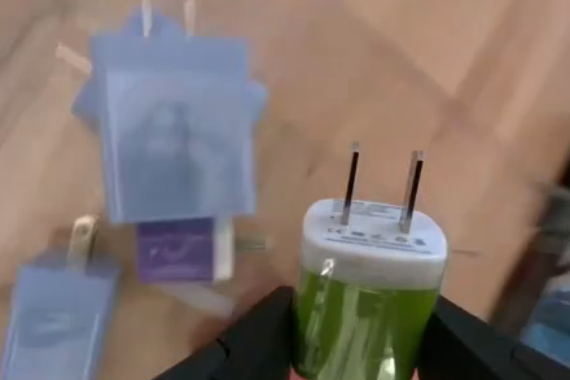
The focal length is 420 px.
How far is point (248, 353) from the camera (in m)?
0.07
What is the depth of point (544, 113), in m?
0.26
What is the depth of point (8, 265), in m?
0.16
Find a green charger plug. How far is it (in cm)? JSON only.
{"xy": [362, 313], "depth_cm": 8.2}
